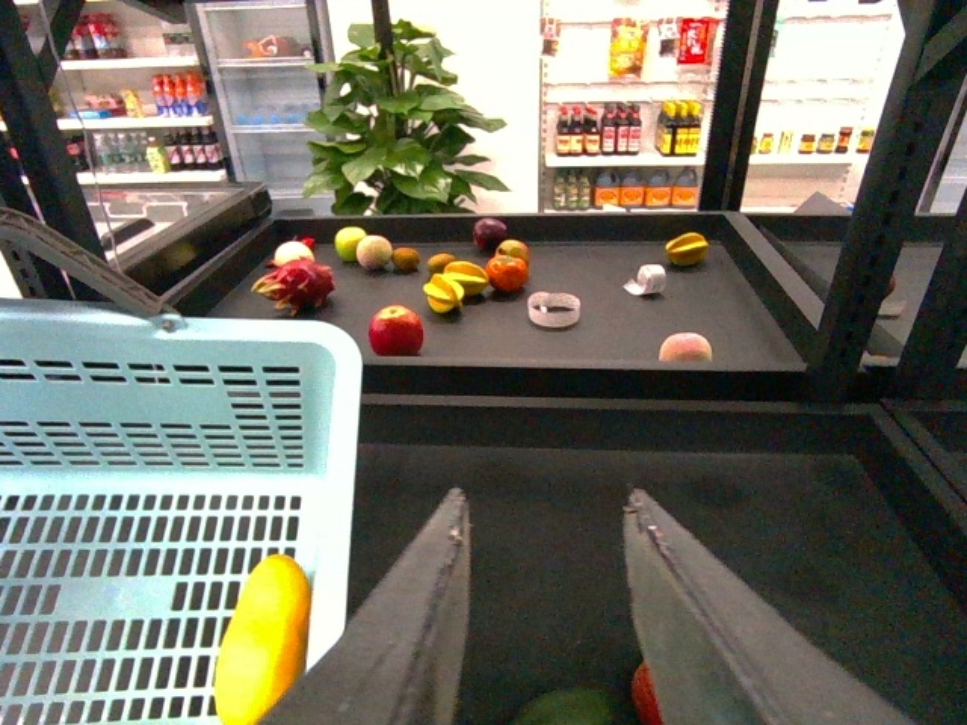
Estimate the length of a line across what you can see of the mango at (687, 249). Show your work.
Actual span ≈ 9.0 cm
Edges: (669, 259), (705, 241)
Apparent span = sqrt((705 - 669)^2 + (259 - 241)^2) = 40 px
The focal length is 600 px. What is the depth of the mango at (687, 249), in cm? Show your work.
Distance = focal length * actual span / apparent span = 600 * 9.0 / 40 = 135.0 cm
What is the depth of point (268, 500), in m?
0.513
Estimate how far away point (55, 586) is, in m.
0.466
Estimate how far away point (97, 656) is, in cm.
42.8
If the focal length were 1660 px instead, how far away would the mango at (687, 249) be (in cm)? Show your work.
Distance = focal length * actual span / apparent span = 1660 * 9.0 / 40 = 373.5 cm
